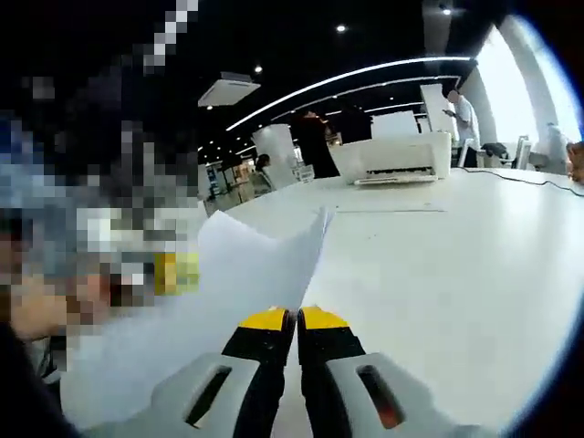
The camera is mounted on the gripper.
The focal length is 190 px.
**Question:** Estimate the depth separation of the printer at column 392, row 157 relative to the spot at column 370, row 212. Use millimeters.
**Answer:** 197mm

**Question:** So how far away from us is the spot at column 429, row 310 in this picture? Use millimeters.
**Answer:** 106mm

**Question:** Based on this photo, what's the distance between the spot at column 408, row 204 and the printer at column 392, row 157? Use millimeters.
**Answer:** 298mm

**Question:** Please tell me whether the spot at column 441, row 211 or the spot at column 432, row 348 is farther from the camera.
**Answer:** the spot at column 441, row 211

